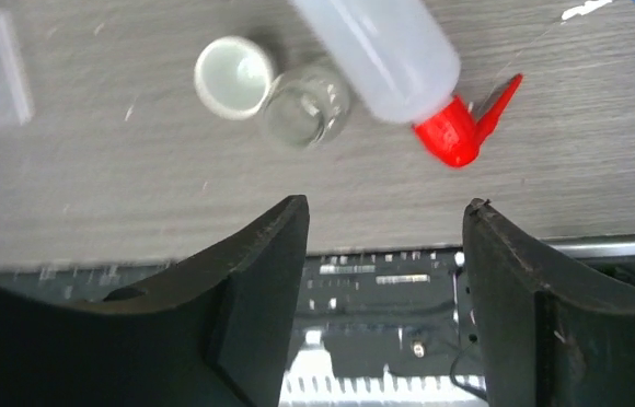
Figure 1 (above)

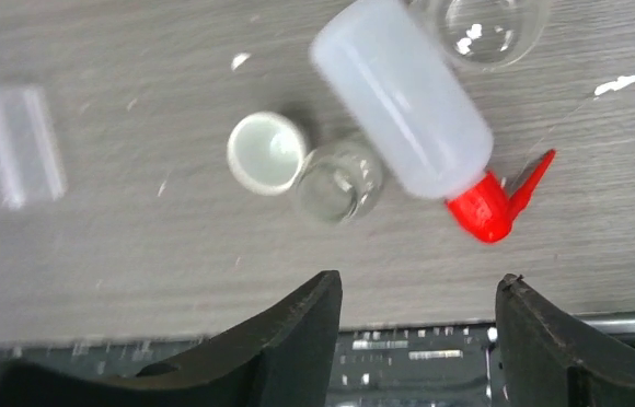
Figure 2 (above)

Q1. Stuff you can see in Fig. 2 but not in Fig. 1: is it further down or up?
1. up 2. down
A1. 1

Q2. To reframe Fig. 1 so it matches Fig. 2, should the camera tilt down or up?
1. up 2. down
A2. 1

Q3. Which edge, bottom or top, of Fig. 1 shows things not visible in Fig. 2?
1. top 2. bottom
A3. 2

